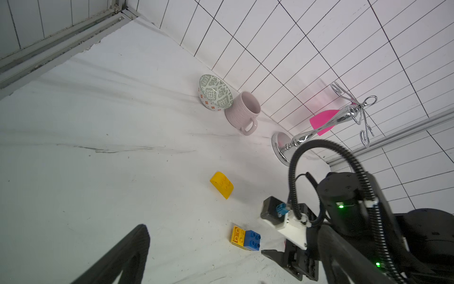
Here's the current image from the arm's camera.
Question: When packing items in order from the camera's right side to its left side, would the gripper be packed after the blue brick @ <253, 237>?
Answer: yes

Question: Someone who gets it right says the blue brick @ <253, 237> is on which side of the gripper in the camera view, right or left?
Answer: right

